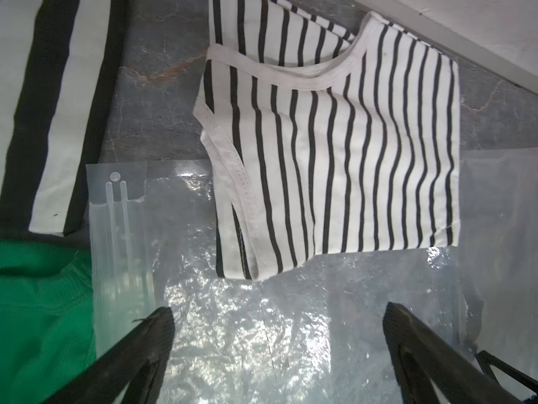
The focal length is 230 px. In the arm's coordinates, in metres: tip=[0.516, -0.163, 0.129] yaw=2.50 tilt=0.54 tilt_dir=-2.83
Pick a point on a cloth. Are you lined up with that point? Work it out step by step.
Cloth: at (328, 118)
Where the gripper would land: (241, 260)
Offset right in the picture ≈ 0.081 m
Offset up in the picture ≈ 0.113 m
Picture right, in the arm's axes = (cos(yaw), sin(yaw)) = (cos(2.50), sin(2.50)) = (-0.801, 0.598)
Picture up, in the arm's axes = (-sin(yaw), cos(yaw)) = (-0.598, -0.801)
Move = offset right × picture right + offset up × picture up = 0.081 × (-0.801, 0.598) + 0.113 × (-0.598, -0.801) = (-0.132, -0.042) m
New position = tip + move = (0.516, -0.163) + (-0.132, -0.042) = (0.384, -0.205) m
Distance to move = √((-0.132)² + (-0.042)²) = 0.139 m
Lined up (within 0.02 m)? 0.139 ≥ 0.02, so no
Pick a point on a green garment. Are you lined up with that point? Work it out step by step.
Green garment: at (25, 333)
Where the gripper would land: (241, 260)
Offset right in the picture ≈ -0.140 m
Offset up in the picture ≈ -0.035 m
Picture right, in the arm's axes = (cos(yaw), sin(yaw)) = (cos(2.50), sin(2.50)) = (-0.801, 0.598)
Picture up, in the arm's axes = (-sin(yaw), cos(yaw)) = (-0.598, -0.801)
Move = offset right × picture right + offset up × picture up = -0.140 × (-0.801, 0.598) + (-0.035) × (-0.598, -0.801) = (0.133, -0.056) m
New position = tip + move = (0.516, -0.163) + (0.133, -0.056) = (0.649, -0.219) m
Distance to move = √(0.133² + (-0.056)²) = 0.144 m
Lined up (within 0.02 m)? 0.144 ≥ 0.02, so no
